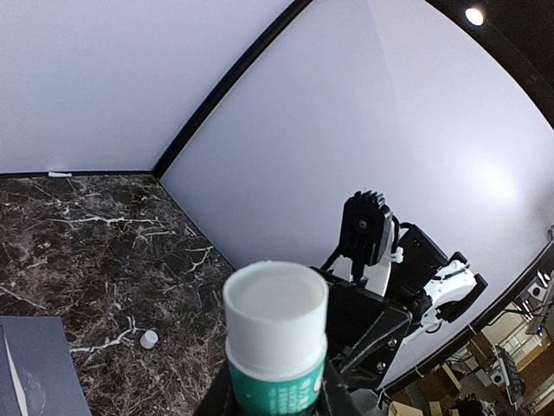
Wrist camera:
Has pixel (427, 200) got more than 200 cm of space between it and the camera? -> Nope.
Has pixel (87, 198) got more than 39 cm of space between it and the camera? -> Yep.
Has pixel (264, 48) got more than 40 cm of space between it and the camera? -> Yep.
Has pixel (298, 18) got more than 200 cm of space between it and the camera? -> Nope.
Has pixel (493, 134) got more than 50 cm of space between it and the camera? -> Yep.
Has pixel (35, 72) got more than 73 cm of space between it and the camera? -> Nope.
